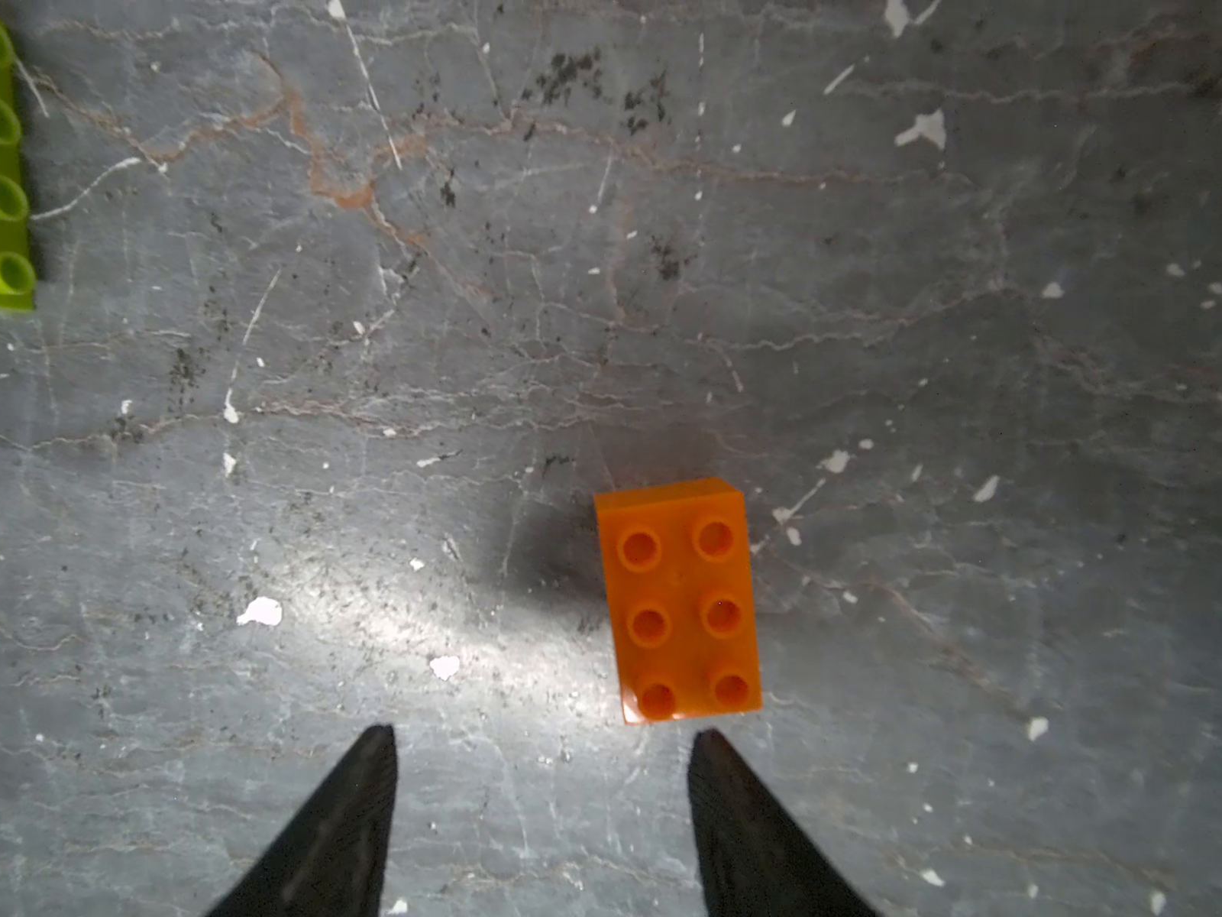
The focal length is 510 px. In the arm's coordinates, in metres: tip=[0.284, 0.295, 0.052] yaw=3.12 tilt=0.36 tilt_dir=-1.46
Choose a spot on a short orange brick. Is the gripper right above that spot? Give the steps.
Short orange brick: at (680, 603)
Spot straight below the gripper: (562, 647)
Error right in the picture ≈ 0.026 m
Error up in the picture ≈ 0.020 m
Picture right, in the arm's axes = (cos(yaw), sin(yaw)) = (cos(3.12), sin(3.12)) = (-1.000, 0.022)
Picture up, in the arm's axes = (-sin(yaw), cos(yaw)) = (-0.022, -1.000)
Move = error right × picture right + error up × picture up = 0.026 × (-1.000, 0.022) + 0.020 × (-0.022, -1.000) = (-0.026, -0.019) m
Target = tip + move = (0.284, 0.295) + (-0.026, -0.019) = (0.258, 0.276) m
Length of the move = √((-0.026)² + (-0.019)²) = 0.032 m
Lined up (within 0.02 m)? 0.032 ≥ 0.02, so no
